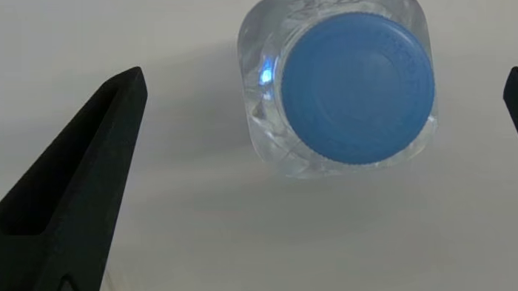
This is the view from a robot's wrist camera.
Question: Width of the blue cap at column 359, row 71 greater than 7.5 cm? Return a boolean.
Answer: False

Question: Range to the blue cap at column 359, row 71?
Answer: 0.097 m

